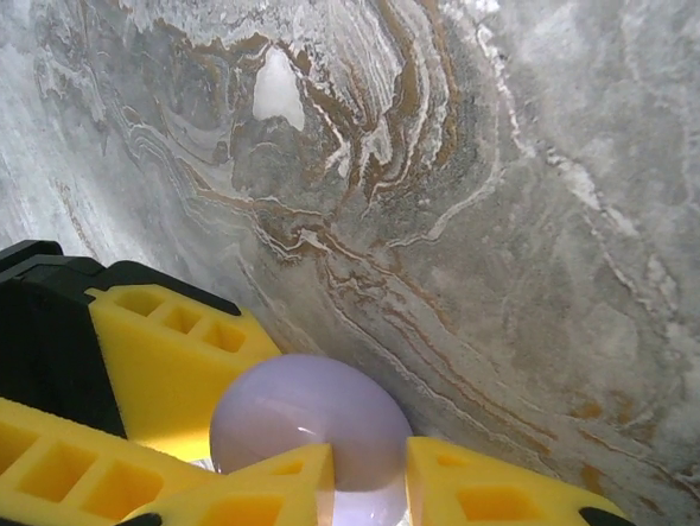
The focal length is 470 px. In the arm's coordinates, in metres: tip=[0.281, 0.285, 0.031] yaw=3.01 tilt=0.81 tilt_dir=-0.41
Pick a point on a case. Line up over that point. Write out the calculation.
Case: pixel (305, 430)
Where the gripper would land: (369, 460)
Error right in the picture ≈ -0.011 m
Error up in the picture ≈ 0.006 m
Picture right, in the arm's axes = (cos(yaw), sin(yaw)) = (cos(3.01), sin(3.01)) = (-0.991, 0.131)
Picture up, in the arm's axes = (-sin(yaw), cos(yaw)) = (-0.131, -0.991)
Move = error right × picture right + error up × picture up = -0.011 × (-0.991, 0.131) + 0.006 × (-0.131, -0.991) = (0.010, -0.007) m
Goal = tip + move = (0.281, 0.285) + (0.010, -0.007) = (0.291, 0.278) m
Length of the move = √(0.010² + (-0.007)²) = 0.012 m
Lined up already (within 0.02 m)? 0.012 < 0.02, so yes
